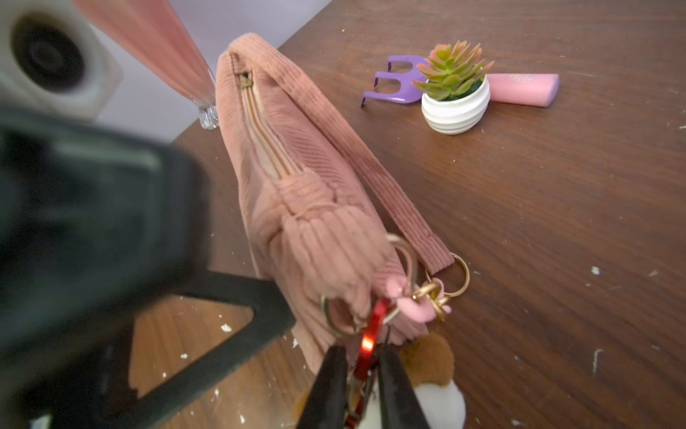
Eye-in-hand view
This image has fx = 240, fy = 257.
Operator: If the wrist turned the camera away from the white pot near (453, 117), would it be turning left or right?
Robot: left
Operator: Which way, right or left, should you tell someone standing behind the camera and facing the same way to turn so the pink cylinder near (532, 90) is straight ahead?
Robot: right
